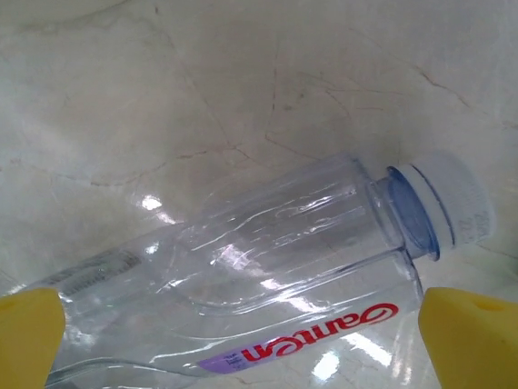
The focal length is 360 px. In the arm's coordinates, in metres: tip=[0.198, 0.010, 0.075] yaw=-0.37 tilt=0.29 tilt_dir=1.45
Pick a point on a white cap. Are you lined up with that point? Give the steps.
White cap: at (454, 198)
Going straight down, the gripper lands at: (250, 230)
Offset right in the picture ≈ 0.062 m
Offset up in the picture ≈ 0.024 m
Picture right, in the arm's axes = (cos(yaw), sin(yaw)) = (cos(-0.37), sin(-0.37)) = (0.932, -0.362)
Picture up, in the arm's axes = (-sin(yaw), cos(yaw)) = (0.362, 0.932)
Move = offset right × picture right + offset up × picture up = 0.062 × (0.932, -0.362) + 0.024 × (0.362, 0.932) = (0.066, 0.000) m
Target = tip + move = (0.198, 0.010) + (0.066, 0.000) = (0.264, 0.010) m
Distance to move = √(0.066² + 0.000²) = 0.066 m
Lined up (within 0.02 m)? 0.066 ≥ 0.02, so no
